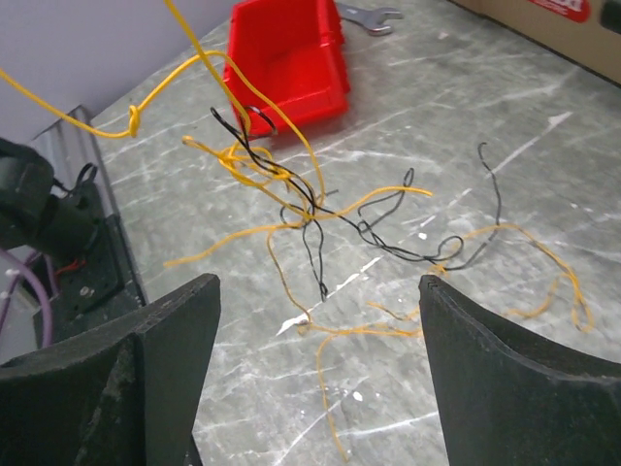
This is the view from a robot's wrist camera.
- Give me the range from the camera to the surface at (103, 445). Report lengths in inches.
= 3.1
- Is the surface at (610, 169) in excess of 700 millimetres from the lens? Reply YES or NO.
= NO
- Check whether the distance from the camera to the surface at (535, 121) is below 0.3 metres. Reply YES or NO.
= NO
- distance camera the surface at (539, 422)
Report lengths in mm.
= 61
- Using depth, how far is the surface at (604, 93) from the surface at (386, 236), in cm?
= 23.4
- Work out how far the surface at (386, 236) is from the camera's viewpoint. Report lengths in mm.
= 375
